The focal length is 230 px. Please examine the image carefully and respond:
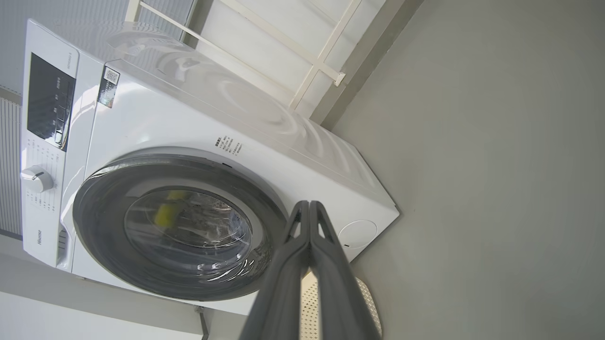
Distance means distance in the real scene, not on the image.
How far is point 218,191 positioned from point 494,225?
0.512 metres

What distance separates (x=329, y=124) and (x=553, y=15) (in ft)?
2.699

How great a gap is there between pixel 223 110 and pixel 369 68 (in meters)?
0.833

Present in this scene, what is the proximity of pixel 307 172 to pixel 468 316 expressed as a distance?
0.383m

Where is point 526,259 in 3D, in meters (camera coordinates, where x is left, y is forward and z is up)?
(-0.353, 0.347, -0.142)

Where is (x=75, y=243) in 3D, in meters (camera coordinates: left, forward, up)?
(0.523, 0.508, -0.173)

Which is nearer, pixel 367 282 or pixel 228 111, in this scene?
pixel 228 111

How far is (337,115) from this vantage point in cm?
115.0

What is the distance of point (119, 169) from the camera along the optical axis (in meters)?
0.395

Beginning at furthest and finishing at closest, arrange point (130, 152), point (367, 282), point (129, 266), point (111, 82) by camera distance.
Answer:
1. point (367, 282)
2. point (129, 266)
3. point (130, 152)
4. point (111, 82)

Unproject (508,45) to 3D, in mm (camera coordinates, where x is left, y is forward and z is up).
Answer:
(-483, 519, 292)

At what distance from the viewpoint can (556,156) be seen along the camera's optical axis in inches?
14.29

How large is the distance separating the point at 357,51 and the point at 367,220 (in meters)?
0.874

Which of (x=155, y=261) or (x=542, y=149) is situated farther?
(x=155, y=261)

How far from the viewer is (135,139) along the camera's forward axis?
40.7cm

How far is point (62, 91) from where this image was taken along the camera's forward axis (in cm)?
35.1

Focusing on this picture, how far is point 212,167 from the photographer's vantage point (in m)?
0.412

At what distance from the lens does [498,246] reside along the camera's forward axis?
390mm

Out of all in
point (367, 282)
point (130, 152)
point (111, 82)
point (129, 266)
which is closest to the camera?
point (111, 82)

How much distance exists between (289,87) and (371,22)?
0.491m

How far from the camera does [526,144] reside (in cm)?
41.2

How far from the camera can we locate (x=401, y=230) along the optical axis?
0.584 m

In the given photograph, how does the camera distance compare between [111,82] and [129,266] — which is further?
[129,266]
